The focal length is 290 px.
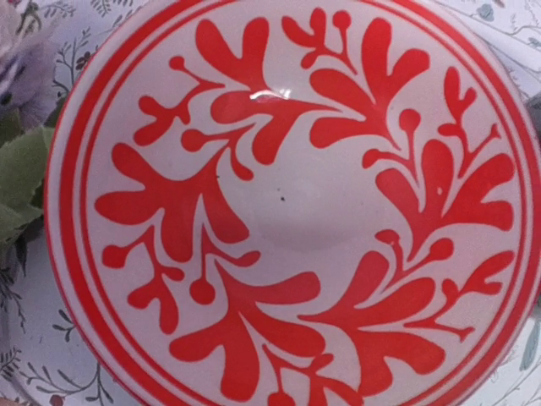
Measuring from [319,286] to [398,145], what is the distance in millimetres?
59

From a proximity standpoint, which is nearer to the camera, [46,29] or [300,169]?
[300,169]

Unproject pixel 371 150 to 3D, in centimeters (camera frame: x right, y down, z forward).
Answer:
(3.8, -1.8, 10.1)

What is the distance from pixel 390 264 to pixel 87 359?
12.6 centimetres

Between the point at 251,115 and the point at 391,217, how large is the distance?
62 mm

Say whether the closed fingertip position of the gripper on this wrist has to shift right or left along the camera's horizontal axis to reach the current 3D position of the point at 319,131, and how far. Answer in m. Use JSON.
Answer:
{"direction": "right", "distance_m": 0.018}

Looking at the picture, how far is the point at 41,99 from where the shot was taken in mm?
82

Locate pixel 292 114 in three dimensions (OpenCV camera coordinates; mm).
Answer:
(9, -31, 102)

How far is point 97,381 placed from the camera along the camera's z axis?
91mm

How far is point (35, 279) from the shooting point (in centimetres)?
9.8

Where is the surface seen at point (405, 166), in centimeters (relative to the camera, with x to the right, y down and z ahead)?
(5.1, -1.2, 9.8)

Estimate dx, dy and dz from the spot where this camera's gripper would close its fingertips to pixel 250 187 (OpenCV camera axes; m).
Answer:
(-0.006, -0.056, 0.005)

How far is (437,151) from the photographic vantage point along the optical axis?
91 mm

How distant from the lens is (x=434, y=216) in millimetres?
90

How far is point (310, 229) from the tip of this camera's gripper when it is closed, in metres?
0.044

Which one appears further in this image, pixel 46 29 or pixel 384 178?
pixel 46 29

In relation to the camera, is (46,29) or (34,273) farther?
(46,29)

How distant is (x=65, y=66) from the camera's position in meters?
0.120

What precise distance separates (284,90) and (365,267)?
70 millimetres

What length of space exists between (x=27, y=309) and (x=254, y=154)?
0.417 ft

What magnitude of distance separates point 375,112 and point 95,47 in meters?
0.145

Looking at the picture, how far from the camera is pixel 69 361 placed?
3.61 inches

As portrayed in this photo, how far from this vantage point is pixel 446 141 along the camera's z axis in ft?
0.287

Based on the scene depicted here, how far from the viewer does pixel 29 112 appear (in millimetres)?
77
